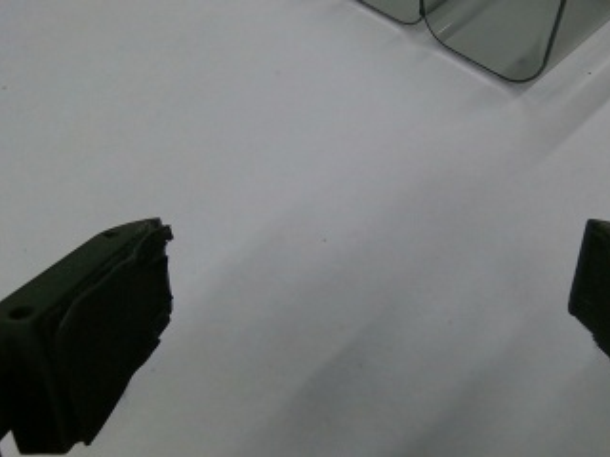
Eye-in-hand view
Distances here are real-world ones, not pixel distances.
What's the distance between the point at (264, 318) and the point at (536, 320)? 0.088 meters
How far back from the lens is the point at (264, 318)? 0.145 meters
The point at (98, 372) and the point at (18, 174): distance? 0.188 meters
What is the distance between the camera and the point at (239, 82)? 0.206 meters
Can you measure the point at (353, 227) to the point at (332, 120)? 0.054 meters
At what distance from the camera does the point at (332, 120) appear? 0.179 meters
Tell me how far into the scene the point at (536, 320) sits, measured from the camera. 0.121 meters
